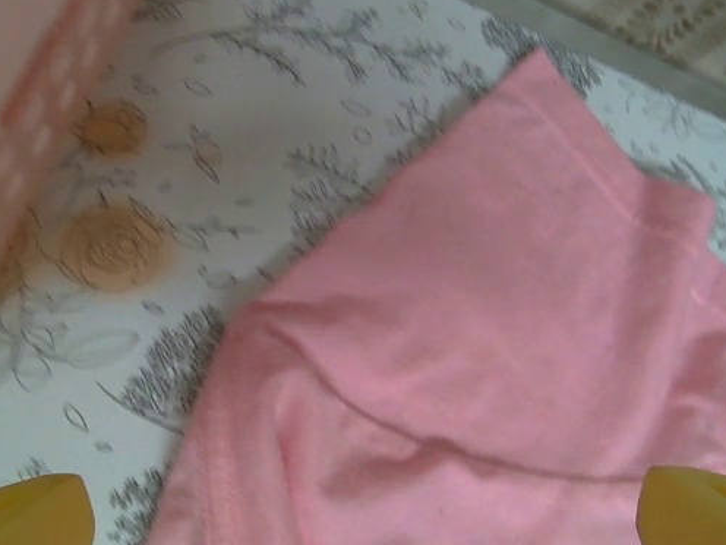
Along the camera's viewing axis, the surface at [619, 331] is 0.227 m out.
Of the surface at [394, 342] and the surface at [679, 158], the lower depth value goes to the surface at [394, 342].
The range from the camera to the surface at [551, 331] is 0.216 m.
From the viewpoint of this photo, the surface at [277, 205] is 0.193 m away.
